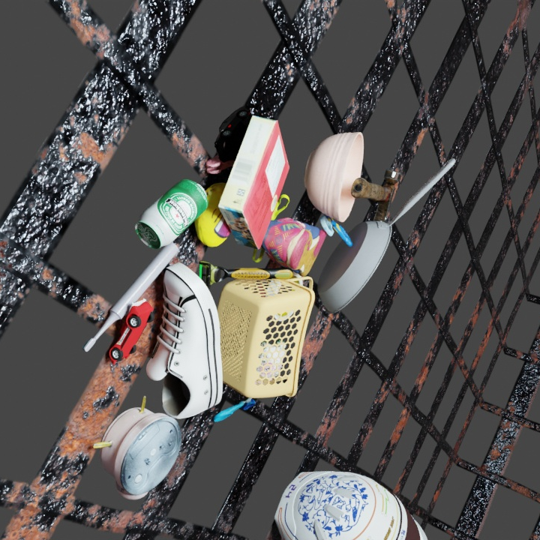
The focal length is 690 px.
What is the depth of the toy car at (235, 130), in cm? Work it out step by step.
Edge pixels: (243, 106), (222, 161)
Physical size ≈ 8.3 cm
Size in the image = sqrt((243 - 222)^2 + (161 - 106)^2) = 59 px
Distance from the camera = focal length * physical size / size in the image = 690 * 8.3 / 59 = 97.1 cm
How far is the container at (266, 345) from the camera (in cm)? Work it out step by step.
Edge pixels: (266, 278), (266, 398)
Physical size ≈ 19.3 cm
Size in the image = 398 - 278 = 120 px
Distance from the camera = focal length * physical size / size in the image = 690 * 19.3 / 120 = 111.0 cm
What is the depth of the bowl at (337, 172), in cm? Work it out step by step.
Edge pixels: (361, 132), (338, 222)
Physical size ≈ 15.7 cm
Size in the image = sqrt((361 - 338)^2 + (222 - 132)^2) = 93 px
Distance from the camera = focal length * physical size / size in the image = 690 * 15.7 / 93 = 116.5 cm
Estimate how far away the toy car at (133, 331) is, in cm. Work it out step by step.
Edge pixels: (148, 301), (110, 362)
Physical size ≈ 9.6 cm
Size in the image = sqrt((148 - 110)^2 + (362 - 301)^2) = 72 px
Distance from the camera = focal length * physical size / size in the image = 690 * 9.6 / 72 = 92.0 cm
